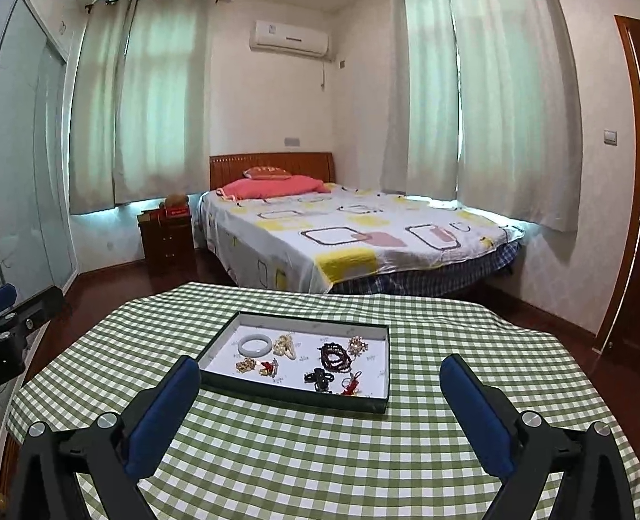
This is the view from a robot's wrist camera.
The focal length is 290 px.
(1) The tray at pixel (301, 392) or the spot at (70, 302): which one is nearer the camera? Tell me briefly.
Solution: The tray at pixel (301, 392) is closer to the camera.
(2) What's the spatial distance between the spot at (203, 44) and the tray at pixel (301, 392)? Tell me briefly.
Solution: Around 2.97 m, point to point.
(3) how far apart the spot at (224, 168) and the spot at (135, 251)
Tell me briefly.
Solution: approx 1.16 m
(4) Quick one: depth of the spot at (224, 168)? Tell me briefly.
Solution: It's about 2.59 m away.
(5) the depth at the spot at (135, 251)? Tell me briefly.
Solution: Roughly 2.38 m.
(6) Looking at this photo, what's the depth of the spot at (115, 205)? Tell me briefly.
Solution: Maybe 2.09 m.
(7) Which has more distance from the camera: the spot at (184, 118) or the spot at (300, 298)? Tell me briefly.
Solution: The spot at (184, 118), by depth.
